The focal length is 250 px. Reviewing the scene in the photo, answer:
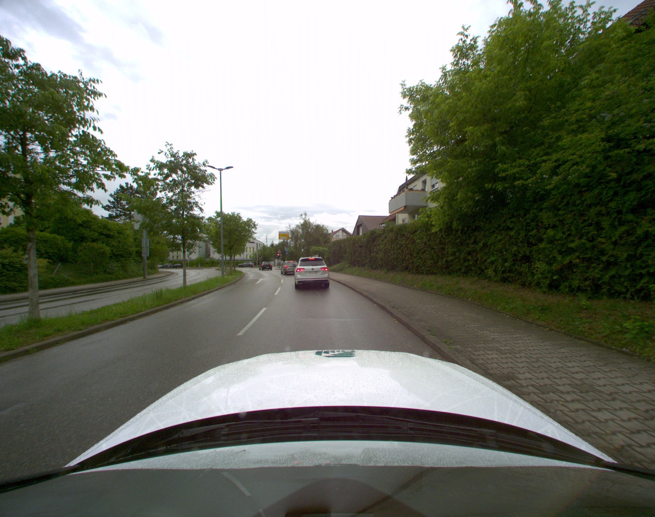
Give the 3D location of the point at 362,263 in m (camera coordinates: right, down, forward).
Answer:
(2.58, 0.57, 20.68)

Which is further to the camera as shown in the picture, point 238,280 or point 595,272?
point 238,280

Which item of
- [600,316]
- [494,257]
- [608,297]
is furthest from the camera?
[494,257]

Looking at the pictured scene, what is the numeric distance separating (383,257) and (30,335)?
13.9 m

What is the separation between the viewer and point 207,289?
1250 cm

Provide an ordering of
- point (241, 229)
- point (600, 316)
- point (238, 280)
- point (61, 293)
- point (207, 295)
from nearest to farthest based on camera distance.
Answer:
point (600, 316), point (207, 295), point (61, 293), point (238, 280), point (241, 229)

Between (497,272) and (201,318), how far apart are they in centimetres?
833

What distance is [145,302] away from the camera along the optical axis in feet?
26.8

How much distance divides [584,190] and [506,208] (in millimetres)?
1981

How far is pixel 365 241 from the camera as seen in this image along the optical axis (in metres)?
18.4

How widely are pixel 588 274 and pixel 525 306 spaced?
50.0 inches

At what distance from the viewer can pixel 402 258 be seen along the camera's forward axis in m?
12.8

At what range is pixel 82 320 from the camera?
5892 millimetres

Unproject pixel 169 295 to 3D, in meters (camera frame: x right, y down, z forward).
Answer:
(-6.31, 1.47, 9.51)

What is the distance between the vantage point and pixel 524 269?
6096mm

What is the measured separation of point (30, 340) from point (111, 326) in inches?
56.5

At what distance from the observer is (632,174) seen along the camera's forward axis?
13.1 ft

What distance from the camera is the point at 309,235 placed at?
43368mm

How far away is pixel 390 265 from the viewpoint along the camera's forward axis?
14.8 metres

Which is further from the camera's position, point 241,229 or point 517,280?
point 241,229

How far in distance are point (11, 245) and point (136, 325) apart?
19453 millimetres

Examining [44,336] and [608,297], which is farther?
[44,336]

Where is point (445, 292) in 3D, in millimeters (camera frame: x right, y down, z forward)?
(3896, 1226, 8452)
